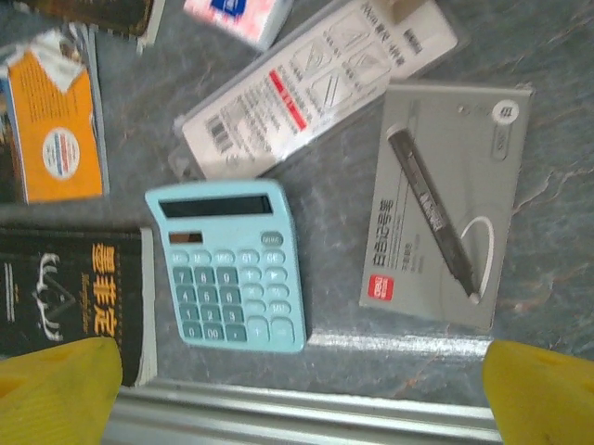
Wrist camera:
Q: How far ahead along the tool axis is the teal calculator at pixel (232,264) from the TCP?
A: 179 mm
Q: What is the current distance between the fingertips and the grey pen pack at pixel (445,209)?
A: 165 mm
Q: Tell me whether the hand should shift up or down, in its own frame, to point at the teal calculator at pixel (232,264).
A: Down
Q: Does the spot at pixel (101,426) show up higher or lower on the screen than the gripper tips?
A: Lower
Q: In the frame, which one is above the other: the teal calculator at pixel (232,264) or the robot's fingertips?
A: The teal calculator at pixel (232,264)
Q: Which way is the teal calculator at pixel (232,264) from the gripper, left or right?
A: Left
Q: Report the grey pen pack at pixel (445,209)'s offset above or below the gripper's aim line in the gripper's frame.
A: Down: 20 mm
